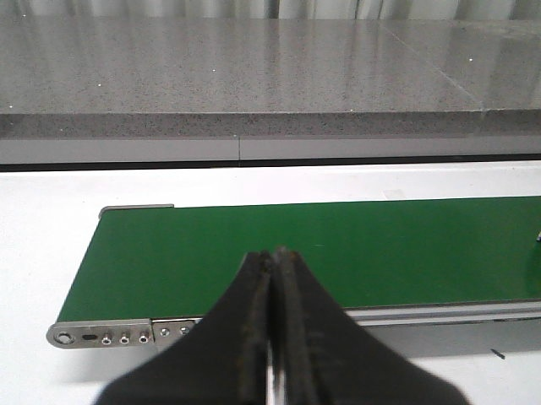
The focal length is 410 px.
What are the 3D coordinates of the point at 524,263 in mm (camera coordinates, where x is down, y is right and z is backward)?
(76, 239, -395)

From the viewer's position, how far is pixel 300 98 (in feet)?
2.182

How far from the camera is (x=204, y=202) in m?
0.584

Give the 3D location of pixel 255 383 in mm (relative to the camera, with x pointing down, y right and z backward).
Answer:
(30, -2, -62)

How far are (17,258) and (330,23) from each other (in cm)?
92.8

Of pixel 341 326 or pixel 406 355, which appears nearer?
pixel 341 326

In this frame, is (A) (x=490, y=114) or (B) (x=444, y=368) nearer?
(B) (x=444, y=368)

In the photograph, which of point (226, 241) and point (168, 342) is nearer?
point (168, 342)

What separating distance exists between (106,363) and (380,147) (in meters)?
0.488

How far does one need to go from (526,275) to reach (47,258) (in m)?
0.504

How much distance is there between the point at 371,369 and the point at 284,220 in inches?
15.12

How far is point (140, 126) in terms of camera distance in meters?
0.615

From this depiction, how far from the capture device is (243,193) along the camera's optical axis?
606mm

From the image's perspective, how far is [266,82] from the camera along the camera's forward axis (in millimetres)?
721

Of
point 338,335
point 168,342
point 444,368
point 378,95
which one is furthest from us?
point 378,95

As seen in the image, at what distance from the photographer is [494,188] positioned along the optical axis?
629 millimetres

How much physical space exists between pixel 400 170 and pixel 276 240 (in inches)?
12.88

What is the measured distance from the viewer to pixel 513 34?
1.052m

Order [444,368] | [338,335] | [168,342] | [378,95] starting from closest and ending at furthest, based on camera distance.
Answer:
[338,335] → [168,342] → [444,368] → [378,95]

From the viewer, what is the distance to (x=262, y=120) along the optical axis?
2.042 feet

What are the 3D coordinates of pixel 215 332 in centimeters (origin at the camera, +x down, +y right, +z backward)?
(2.7, -1.0, -7.6)

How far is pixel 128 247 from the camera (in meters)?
0.408

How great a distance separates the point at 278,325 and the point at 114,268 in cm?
32.5
